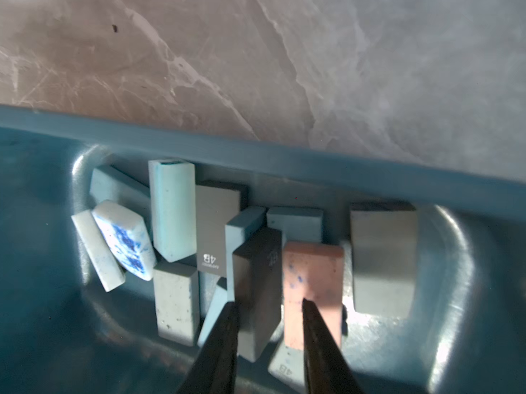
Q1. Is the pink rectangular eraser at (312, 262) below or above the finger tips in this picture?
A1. In the picture, the pink rectangular eraser at (312, 262) is above the finger tips.

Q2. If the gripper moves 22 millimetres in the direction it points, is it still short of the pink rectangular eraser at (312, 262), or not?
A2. No.

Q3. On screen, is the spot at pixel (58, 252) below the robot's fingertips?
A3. No.

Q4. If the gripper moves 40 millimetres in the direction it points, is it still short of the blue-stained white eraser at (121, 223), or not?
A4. No.

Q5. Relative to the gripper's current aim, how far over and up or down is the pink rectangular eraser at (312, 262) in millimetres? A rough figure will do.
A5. 16 millimetres to the right and 17 millimetres up should do it.

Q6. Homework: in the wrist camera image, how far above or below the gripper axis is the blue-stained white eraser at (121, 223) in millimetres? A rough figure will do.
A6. Moving 19 millimetres up aligns it.

